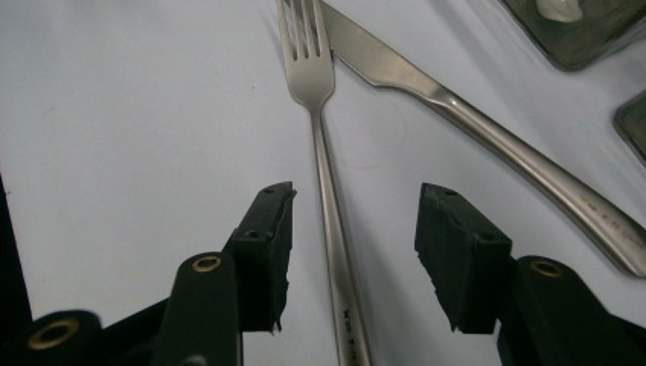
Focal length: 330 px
Operator: Report the depth value at the spot at (611, 110).
[A] 224 mm [B] 150 mm [C] 334 mm [D] 100 mm
Robot: [B]
Operator: What's the range from the camera to the spot at (29, 67)?
[A] 181 mm [B] 285 mm
Robot: [A]
Operator: What's the distance from my viewpoint to the spot at (72, 107)?
[A] 104 mm [B] 283 mm [C] 172 mm [D] 466 mm
Robot: [C]
Operator: the depth at the spot at (255, 22)?
[A] 177 mm [B] 109 mm [C] 66 mm
Robot: [A]
Operator: Distance, the spot at (185, 37) to the spot at (255, 22)?
[A] 39 mm [B] 14 mm [C] 23 mm
Robot: [A]
Operator: how far apart the spot at (611, 110) and the spot at (72, 107)
[A] 35 mm [B] 264 mm [C] 134 mm [D] 68 mm
Robot: [B]
Operator: Estimate depth: the spot at (540, 61).
[A] 91 mm [B] 278 mm [C] 159 mm
Robot: [C]
Operator: What distance is the spot at (313, 51) from the camera at?
[A] 166 mm [B] 116 mm [C] 238 mm [D] 340 mm
Robot: [A]
